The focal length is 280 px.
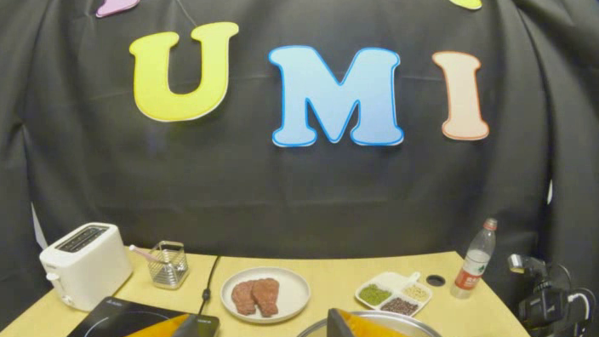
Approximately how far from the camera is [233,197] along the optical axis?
801 millimetres

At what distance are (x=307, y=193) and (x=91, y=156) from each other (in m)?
0.74

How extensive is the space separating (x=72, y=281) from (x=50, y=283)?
585mm

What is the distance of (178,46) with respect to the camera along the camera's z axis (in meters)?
0.69

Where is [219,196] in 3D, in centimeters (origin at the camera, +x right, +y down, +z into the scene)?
(-24.4, 9.5, 79.7)

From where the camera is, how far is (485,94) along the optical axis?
2.382ft

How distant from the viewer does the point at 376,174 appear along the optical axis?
2.616 ft

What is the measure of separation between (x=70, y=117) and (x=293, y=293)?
0.97 m

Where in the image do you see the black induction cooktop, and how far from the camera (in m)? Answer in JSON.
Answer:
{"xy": [122, 325], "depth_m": 0.368}

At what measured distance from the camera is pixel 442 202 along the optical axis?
0.81 meters

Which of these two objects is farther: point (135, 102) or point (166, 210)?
point (166, 210)

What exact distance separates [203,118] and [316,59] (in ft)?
1.25

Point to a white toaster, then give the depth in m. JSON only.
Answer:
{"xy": [84, 264], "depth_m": 0.434}

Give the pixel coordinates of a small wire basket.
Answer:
[168, 264]

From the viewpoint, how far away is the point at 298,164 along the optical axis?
788 mm

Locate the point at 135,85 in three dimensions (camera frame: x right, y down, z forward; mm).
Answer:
(-496, -306, 699)

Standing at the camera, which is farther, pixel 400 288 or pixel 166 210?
pixel 166 210

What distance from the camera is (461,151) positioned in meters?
0.77

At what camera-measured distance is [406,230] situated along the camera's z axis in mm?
833
